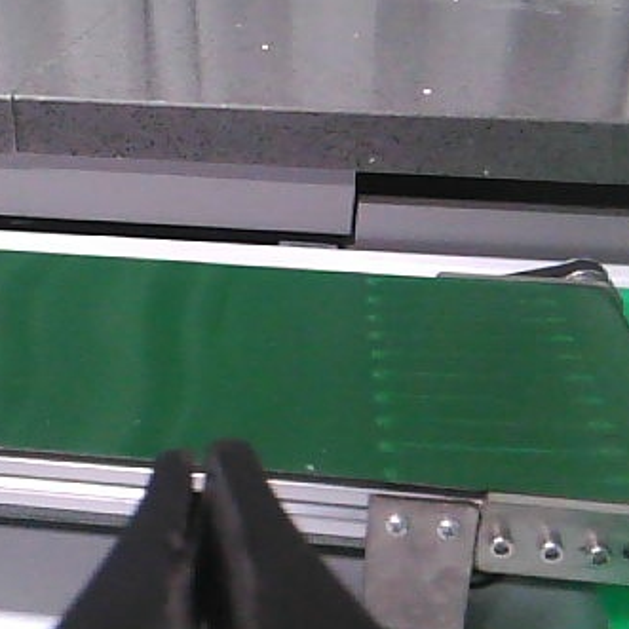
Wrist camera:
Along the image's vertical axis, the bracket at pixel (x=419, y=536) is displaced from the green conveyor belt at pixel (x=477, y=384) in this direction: down.
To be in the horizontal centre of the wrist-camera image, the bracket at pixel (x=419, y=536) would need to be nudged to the left.
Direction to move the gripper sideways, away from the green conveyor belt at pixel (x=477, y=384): left.
